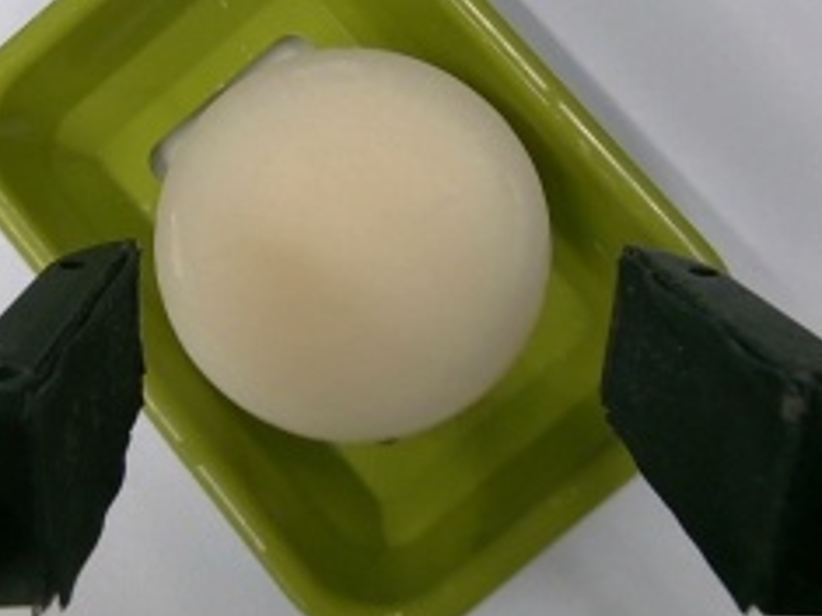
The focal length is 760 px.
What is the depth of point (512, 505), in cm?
12.9
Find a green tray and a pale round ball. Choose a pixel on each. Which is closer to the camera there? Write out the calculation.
Green tray: pixel (85, 78), depth: about 14.8 cm
Pale round ball: pixel (351, 267), depth: about 11.4 cm
Depths: 11.4 < 14.8
Closer: pale round ball
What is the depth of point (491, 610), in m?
0.15
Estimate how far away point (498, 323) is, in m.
0.11
